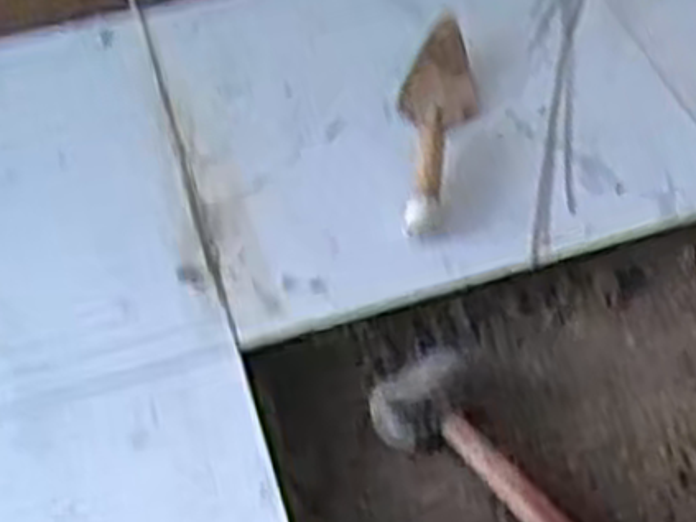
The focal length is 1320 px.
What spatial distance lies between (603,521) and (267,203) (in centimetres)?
42.1

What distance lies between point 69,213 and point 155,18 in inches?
11.58

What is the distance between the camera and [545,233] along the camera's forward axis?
48.45 inches

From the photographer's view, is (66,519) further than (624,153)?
No

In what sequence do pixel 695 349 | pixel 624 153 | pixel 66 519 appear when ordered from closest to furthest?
pixel 66 519 → pixel 695 349 → pixel 624 153

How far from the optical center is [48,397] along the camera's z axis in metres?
1.12

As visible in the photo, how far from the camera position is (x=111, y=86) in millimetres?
1346

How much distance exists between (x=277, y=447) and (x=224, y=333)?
0.11 m

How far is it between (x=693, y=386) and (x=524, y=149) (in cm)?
29.0

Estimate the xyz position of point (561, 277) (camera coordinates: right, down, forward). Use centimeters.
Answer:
(19.6, 1.5, 120.4)

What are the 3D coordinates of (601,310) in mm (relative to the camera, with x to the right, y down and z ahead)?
(229, 44, 1187)

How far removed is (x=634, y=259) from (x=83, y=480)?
0.52m

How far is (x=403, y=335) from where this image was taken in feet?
3.84

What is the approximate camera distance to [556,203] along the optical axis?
124.8cm

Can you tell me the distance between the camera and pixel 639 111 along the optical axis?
4.291ft

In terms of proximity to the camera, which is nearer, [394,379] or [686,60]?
[394,379]

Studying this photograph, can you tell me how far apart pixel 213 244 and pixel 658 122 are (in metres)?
0.46

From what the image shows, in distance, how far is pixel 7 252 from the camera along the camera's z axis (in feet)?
3.91

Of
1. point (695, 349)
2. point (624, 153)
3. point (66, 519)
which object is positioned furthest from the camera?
point (624, 153)

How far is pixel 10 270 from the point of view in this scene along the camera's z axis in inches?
46.50

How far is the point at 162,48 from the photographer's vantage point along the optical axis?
1381 millimetres

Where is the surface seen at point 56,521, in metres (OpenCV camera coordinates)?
(-0.220, 0.196, 1.046)
